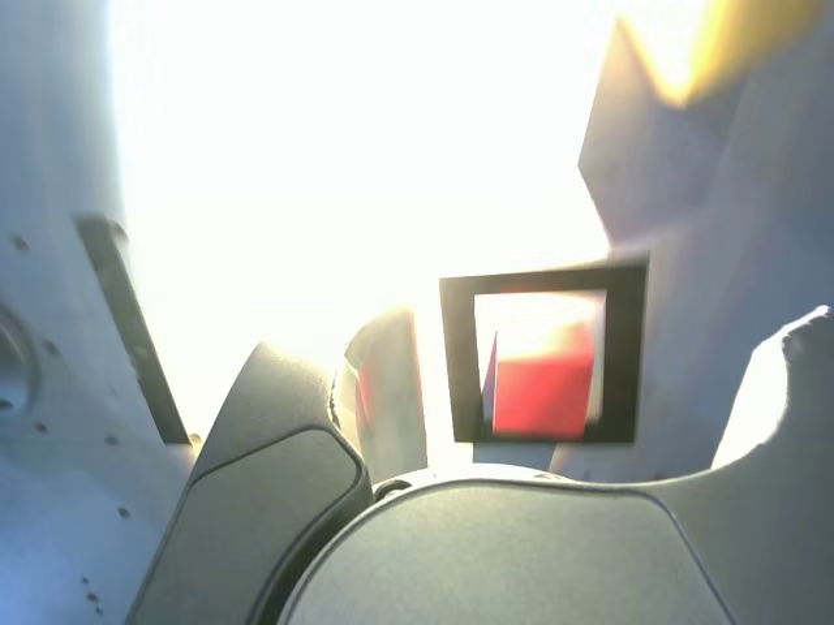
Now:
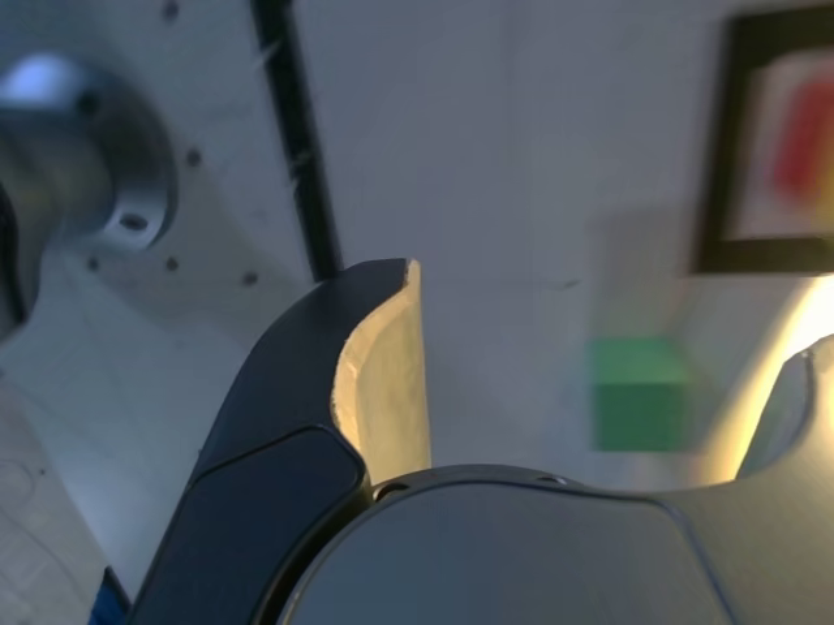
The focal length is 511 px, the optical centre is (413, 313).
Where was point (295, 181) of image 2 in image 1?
[136, 369]
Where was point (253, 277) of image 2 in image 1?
[113, 439]
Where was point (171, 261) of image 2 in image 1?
[40, 425]
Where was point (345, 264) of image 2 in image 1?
[188, 431]
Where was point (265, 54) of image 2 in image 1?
[99, 277]
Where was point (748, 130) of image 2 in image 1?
[472, 344]
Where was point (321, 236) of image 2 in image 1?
[164, 410]
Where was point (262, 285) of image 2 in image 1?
[122, 445]
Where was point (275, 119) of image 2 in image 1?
[114, 323]
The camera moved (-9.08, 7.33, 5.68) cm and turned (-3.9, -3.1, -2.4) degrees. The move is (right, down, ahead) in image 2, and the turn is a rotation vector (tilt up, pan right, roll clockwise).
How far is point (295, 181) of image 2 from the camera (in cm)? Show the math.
Same point in image 1: (136, 369)
Lens distortion: small
Corrected for the turn = (136, 369) rotated by (3.9, 3.1, 2.4) degrees = (171, 322)
Shift in y = 322 − 181 = 141 px
Pixels from centre = 322 − 313 = 9 px
Depth = (focal length × move down − pixels from centre × move ahead) ÷ shift = (511 × 7.33 − 9 × 5.68) ÷ 141 = (3745.63 − 51.12) ÷ 141 = 3694.51 ÷ 141 = 26.2 cm
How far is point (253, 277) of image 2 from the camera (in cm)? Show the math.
Same point in image 1: (113, 439)
Lens distortion: small
Corrected for the turn = (113, 439) rotated by (3.9, 3.1, 2.4) degrees = (149, 388)
Shift in y = 388 − 277 = 111 px
Pixels from centre = 388 − 313 = 75 px
Depth = (focal length × move down − pixels from centre × move ahead) ÷ shift = (511 × 7.33 − 75 × 5.68) ÷ 111 = (3745.63 − 426) ÷ 111 = 3319.63 ÷ 111 = 29.9 cm
